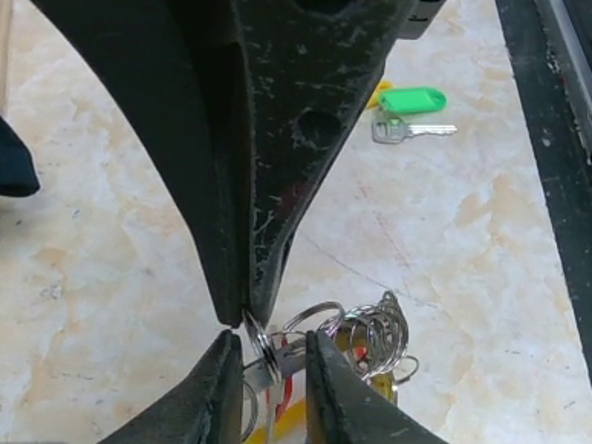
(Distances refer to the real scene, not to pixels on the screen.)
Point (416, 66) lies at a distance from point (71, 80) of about 25 cm.
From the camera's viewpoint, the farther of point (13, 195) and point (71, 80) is point (71, 80).
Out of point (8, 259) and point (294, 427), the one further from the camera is point (8, 259).
